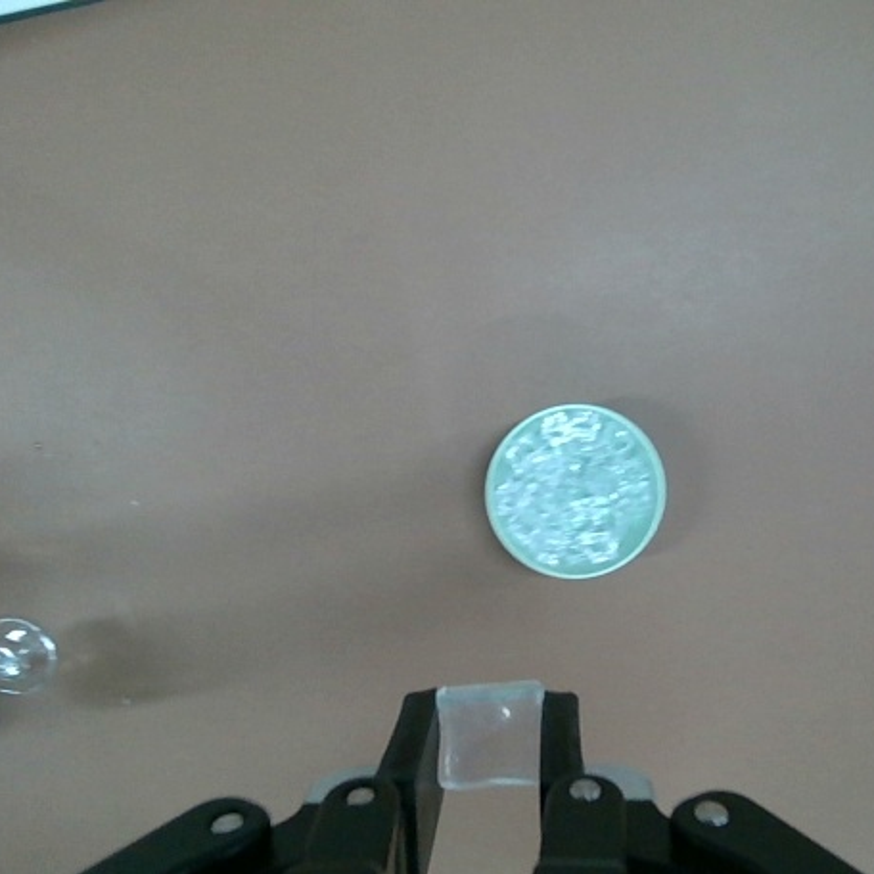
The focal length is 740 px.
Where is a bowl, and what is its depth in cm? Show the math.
Pixel: (574, 491)
Opposite edges: (485, 492), (666, 492)
Apparent span = 666 − 485 = 181 px
Real span ≈ 13.8 cm
Depth = focal length × real span ÷ apparent span = 740 × 13.8 ÷ 181 = 56.4 cm
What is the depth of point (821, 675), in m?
0.631
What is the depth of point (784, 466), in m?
0.608
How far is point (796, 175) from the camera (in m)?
0.577
